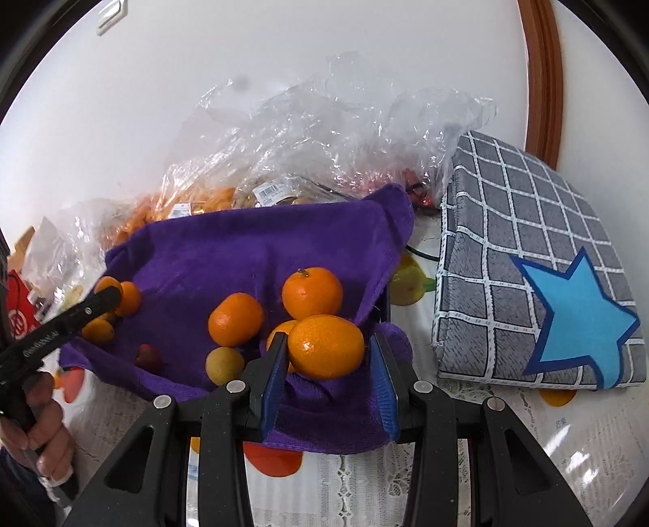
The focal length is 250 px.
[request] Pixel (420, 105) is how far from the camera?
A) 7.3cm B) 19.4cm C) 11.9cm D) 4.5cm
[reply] B) 19.4cm
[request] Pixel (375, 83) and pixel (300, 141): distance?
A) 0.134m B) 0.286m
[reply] A) 0.134m
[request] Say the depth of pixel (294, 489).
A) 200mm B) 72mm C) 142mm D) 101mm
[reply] D) 101mm
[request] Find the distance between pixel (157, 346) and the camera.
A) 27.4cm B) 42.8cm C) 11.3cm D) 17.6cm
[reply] D) 17.6cm
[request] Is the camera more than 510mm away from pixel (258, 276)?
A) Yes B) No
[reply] B) No
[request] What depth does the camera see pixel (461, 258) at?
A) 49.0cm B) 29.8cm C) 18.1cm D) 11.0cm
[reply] C) 18.1cm
